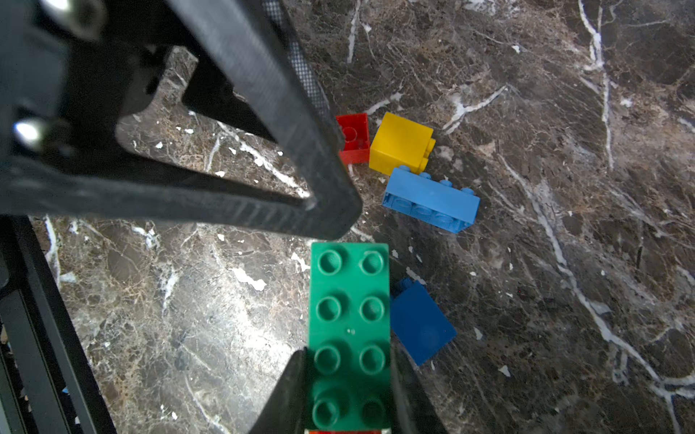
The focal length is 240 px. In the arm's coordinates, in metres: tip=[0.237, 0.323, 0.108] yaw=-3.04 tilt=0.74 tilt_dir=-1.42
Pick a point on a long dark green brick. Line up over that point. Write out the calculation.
Long dark green brick: pixel (350, 301)
Where the gripper would land: (345, 361)
Error right in the picture ≈ 0.002 m
Error up in the picture ≈ 0.021 m
Picture right, in the arm's axes = (cos(yaw), sin(yaw)) = (cos(-3.04), sin(-3.04)) = (-0.995, -0.101)
Picture up, in the arm's axes = (-sin(yaw), cos(yaw)) = (0.101, -0.995)
Move = error right × picture right + error up × picture up = 0.002 × (-0.995, -0.101) + 0.021 × (0.101, -0.995) = (0.000, -0.021) m
New position = tip + move = (0.237, 0.323) + (0.000, -0.021) = (0.237, 0.302) m
Distance to move = √(0.000² + (-0.021)²) = 0.021 m
Lined up to begin with (within 0.02 m)? 0.021 ≥ 0.02, so no
